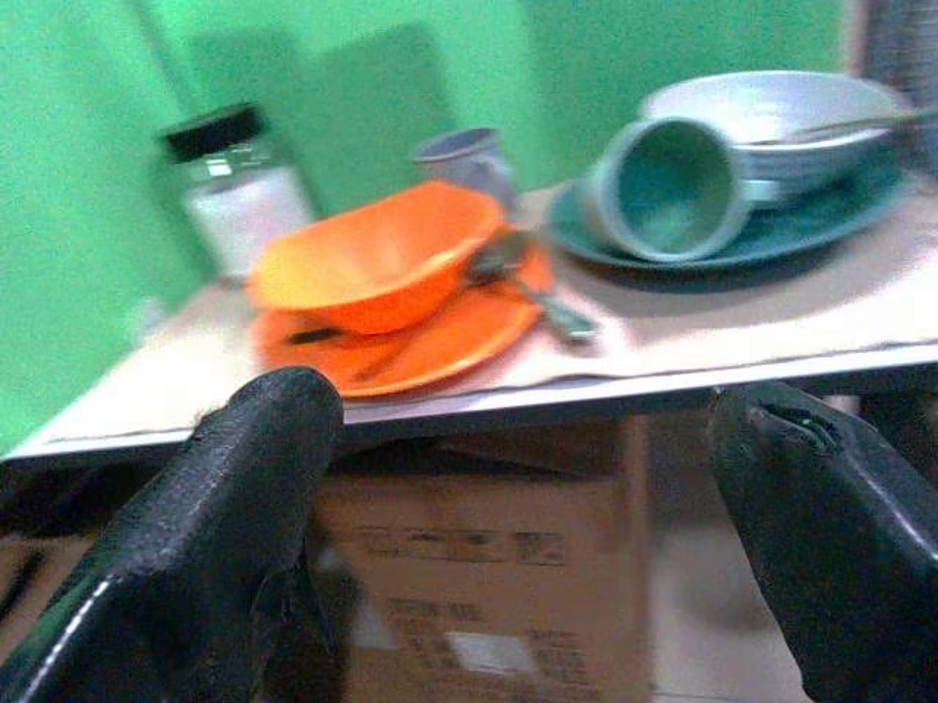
### If we cropped this photo down to only its left half, would the mug still be in it?
No

### If the right half of the photo were blacked out, could you still see the white bowl at column 754, row 106?
No

